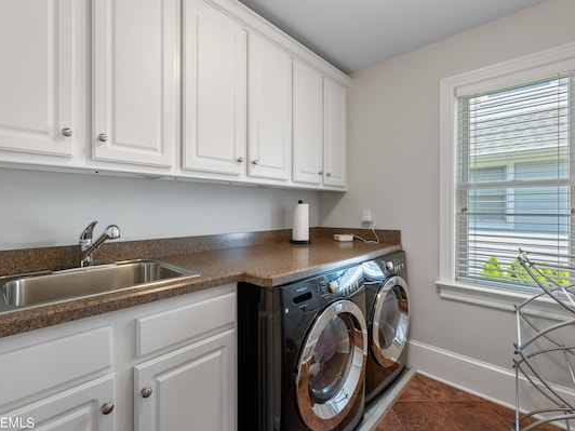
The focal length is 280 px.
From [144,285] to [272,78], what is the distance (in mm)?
1456

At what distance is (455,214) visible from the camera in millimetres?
2055

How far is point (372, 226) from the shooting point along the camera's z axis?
7.92ft

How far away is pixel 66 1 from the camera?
1.00 meters

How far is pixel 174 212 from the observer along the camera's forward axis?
1.71 m

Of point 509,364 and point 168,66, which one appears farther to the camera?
point 509,364

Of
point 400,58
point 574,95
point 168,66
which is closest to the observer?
point 168,66

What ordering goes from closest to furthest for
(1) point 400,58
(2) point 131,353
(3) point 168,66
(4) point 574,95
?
(2) point 131,353 → (3) point 168,66 → (4) point 574,95 → (1) point 400,58

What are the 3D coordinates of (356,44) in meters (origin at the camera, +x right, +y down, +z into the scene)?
(0.49, -1.25, 2.09)

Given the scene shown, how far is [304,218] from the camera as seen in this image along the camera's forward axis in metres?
2.21

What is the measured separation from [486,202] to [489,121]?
0.53m

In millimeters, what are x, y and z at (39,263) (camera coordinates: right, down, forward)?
(-1110, 212, 1206)

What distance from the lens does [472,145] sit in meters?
2.00

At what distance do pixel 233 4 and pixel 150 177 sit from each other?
1.04 metres

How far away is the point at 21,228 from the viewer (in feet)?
3.85

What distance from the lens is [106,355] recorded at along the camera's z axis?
0.85 m

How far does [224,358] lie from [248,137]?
3.84 ft

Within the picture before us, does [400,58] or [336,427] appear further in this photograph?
[400,58]

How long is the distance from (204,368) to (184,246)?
0.82m

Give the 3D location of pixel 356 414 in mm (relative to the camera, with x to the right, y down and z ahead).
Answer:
(357, 1049, 1527)

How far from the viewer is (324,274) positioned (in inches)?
54.3

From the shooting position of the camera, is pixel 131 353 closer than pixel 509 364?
Yes

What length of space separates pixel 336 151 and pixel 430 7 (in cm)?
107
